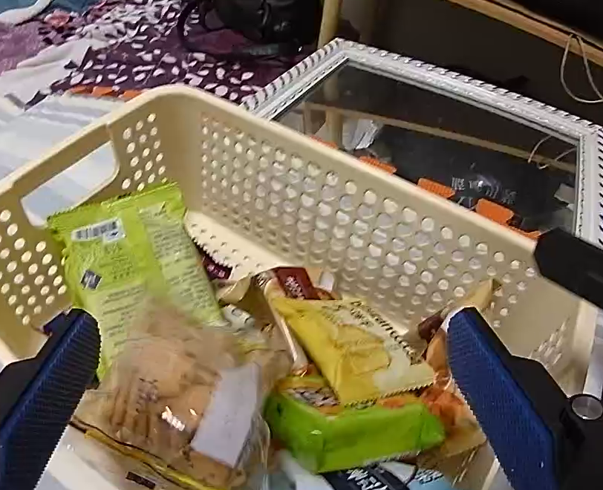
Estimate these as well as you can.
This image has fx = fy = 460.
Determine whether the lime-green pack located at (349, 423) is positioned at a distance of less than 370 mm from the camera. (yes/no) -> yes
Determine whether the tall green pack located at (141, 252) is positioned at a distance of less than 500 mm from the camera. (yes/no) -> yes
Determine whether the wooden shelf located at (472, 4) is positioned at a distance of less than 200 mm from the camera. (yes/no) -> no
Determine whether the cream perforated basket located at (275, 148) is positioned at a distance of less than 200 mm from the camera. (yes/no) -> no
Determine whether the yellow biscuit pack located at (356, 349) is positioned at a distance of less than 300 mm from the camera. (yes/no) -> yes
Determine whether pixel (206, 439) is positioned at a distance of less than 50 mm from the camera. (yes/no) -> no
